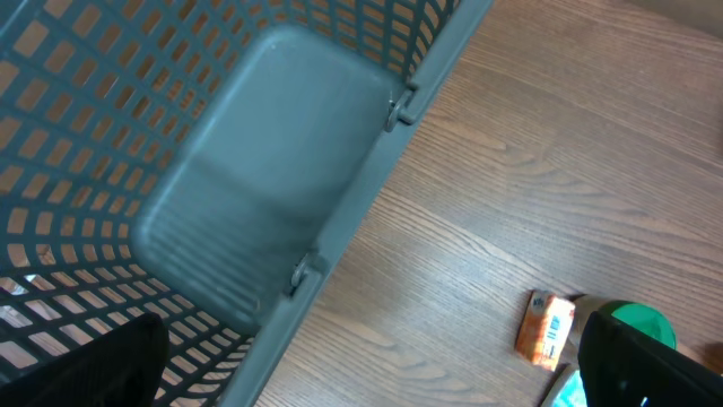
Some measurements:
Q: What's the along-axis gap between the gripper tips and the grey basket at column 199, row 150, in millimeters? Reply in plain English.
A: The approach-axis offset between the TCP and the grey basket at column 199, row 150 is 375 mm.
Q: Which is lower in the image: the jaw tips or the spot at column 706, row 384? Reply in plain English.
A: The spot at column 706, row 384 is lower in the image.
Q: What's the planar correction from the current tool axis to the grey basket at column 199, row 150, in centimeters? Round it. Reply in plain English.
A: In the end effector's frame, pointing the fingers straight at the grey basket at column 199, row 150 calls for a shift of 21 cm left and 7 cm down.
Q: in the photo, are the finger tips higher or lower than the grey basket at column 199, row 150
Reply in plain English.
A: The finger tips are lower in the photo.
